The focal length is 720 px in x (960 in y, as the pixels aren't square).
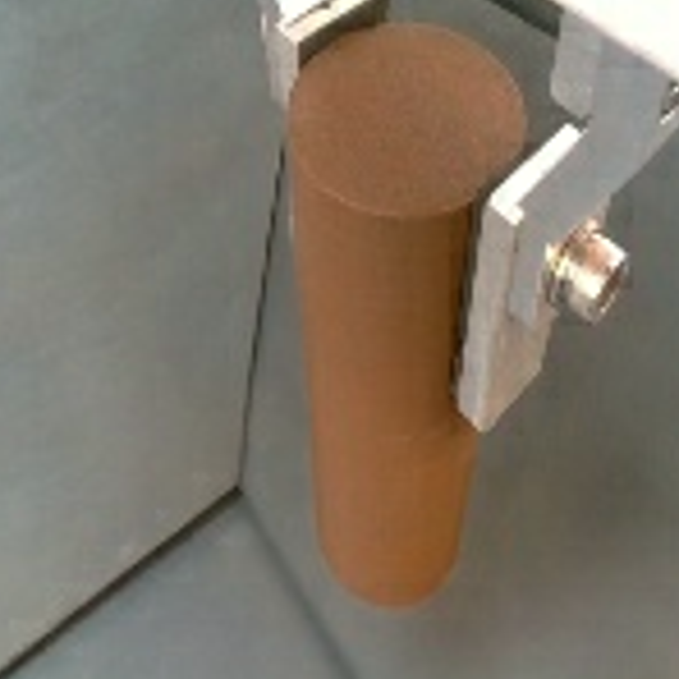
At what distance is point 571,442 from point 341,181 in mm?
151

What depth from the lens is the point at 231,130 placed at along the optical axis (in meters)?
0.350

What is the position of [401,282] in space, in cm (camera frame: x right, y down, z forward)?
(1.1, -0.7, 12.4)

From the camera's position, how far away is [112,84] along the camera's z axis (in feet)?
1.077

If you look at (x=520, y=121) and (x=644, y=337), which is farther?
(x=644, y=337)

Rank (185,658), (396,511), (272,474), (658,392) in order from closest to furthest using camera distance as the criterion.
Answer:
(396,511) < (658,392) < (185,658) < (272,474)

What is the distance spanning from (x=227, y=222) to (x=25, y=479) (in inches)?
4.91

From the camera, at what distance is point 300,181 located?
0.419 feet

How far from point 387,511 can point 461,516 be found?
29 mm

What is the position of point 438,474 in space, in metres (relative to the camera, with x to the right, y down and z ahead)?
(0.022, 0.023, 0.158)

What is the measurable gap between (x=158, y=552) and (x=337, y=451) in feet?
0.674

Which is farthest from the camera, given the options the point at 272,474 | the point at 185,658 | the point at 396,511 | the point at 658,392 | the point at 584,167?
the point at 272,474

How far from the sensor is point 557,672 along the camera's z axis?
0.763ft

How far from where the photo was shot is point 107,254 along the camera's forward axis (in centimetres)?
32.4

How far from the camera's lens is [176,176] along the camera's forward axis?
0.338 m

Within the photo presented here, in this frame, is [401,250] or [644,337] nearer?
[401,250]

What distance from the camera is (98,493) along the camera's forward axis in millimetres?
318

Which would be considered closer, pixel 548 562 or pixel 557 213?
pixel 557 213

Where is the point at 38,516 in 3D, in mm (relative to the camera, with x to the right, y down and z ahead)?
(-129, 57, 308)

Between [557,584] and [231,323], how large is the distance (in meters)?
0.179

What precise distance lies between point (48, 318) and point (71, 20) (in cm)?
9.7

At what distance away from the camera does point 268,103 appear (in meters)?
0.358

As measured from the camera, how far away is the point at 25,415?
307mm
